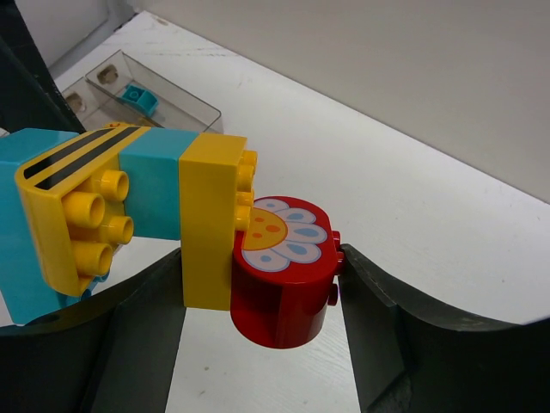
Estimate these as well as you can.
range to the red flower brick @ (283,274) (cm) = 11
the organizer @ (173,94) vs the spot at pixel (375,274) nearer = spot at pixel (375,274)
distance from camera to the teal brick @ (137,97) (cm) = 56
